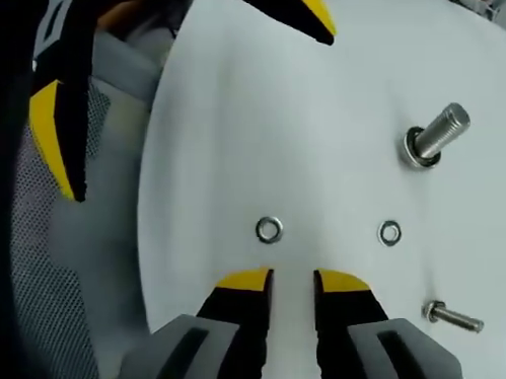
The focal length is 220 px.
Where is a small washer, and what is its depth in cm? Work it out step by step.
Location: (266, 222)
Edges: (256, 230), (283, 230)
Size in the image = 283 − 256 = 27 px
Physical size ≈ 1.9 cm
Distance from the camera = focal length × physical size / size in the image = 220 × 1.9 / 27 = 15.5 cm
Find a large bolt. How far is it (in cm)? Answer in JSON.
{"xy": [423, 144], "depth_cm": 12.9}
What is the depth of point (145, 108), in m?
0.20
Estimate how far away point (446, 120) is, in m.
0.10
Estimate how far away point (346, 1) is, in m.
0.23
